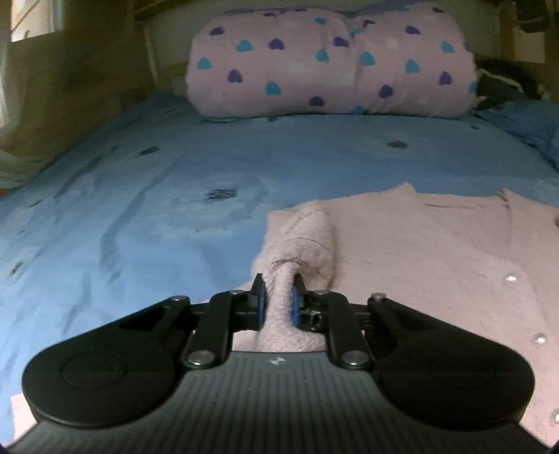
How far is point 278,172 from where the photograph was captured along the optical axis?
40.5cm

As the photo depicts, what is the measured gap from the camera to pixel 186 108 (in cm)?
104.6

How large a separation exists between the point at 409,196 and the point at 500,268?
0.140 metres

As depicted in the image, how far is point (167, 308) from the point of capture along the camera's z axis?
86mm

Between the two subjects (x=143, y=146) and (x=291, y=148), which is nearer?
(x=291, y=148)

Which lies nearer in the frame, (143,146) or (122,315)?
(122,315)

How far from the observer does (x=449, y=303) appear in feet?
0.520

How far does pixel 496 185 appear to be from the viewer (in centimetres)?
28.8

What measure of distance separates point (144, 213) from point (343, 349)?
1.150 feet

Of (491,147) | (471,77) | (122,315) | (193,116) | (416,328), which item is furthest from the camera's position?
(193,116)

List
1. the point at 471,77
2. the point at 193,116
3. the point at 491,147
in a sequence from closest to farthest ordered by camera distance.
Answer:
1. the point at 491,147
2. the point at 471,77
3. the point at 193,116

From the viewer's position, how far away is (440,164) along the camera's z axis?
0.387 m

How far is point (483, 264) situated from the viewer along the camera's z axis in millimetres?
178

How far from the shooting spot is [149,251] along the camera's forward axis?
0.268 metres

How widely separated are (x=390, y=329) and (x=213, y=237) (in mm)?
231

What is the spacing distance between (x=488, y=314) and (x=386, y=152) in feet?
1.211

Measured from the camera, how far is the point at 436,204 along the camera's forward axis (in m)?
0.271

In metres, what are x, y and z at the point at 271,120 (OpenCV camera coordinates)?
(-0.024, -0.276, 0.683)

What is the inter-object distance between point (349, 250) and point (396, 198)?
0.103 meters

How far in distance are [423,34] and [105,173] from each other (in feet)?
2.972

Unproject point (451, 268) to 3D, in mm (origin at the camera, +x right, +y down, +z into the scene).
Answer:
(148, 41, 187)

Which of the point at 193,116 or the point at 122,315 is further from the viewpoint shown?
the point at 193,116

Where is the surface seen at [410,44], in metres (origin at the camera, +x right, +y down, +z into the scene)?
(0.345, -0.467, 0.508)
